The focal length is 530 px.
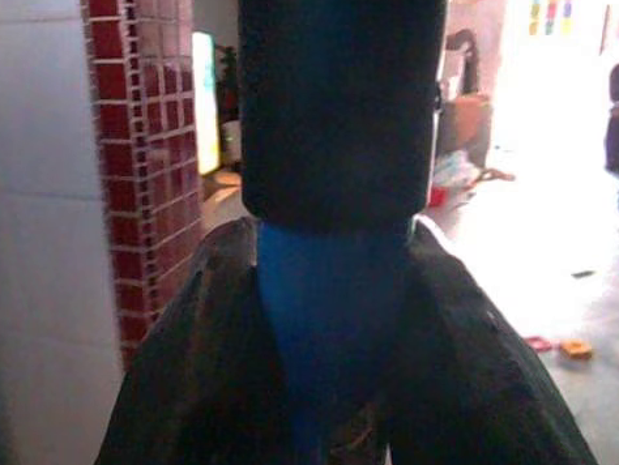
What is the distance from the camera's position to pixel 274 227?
65 millimetres

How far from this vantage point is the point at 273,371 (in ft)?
0.226

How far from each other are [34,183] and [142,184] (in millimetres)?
171

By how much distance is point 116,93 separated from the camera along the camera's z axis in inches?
23.92

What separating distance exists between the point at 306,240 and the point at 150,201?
0.626 m

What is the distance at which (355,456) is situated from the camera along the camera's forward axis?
79 millimetres

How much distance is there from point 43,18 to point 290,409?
0.678m

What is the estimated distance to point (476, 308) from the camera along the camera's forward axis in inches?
2.65

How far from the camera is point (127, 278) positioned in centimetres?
68.5

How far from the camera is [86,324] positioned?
29.04 inches

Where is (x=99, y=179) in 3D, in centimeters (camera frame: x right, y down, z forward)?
(-26.5, -6.7, 65.2)

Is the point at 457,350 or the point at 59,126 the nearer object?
the point at 457,350

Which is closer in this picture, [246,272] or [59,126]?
[246,272]

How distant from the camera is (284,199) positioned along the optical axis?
0.063 metres

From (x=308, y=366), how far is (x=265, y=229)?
0.019 metres

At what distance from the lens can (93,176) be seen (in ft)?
2.142

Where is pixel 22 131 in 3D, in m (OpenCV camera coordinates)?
(-0.377, -0.133, 0.667)

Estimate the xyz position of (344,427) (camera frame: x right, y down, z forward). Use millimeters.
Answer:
(5, 27, 76)

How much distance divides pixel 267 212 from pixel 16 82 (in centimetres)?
71.4

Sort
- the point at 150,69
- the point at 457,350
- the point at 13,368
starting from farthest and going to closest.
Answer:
the point at 13,368
the point at 150,69
the point at 457,350

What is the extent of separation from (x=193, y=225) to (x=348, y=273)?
74.8 cm

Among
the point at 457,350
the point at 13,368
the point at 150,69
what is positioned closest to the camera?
the point at 457,350

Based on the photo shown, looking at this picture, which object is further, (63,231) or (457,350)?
(63,231)
